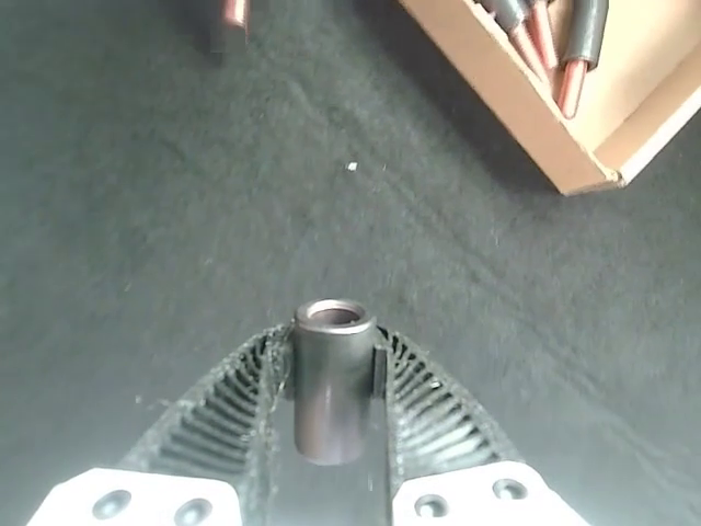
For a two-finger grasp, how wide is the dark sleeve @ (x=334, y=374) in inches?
approx. 0.8 in
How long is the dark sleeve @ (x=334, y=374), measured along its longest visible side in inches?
approx. 1.7 in
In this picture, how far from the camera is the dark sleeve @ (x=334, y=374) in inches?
approx. 4.6 in
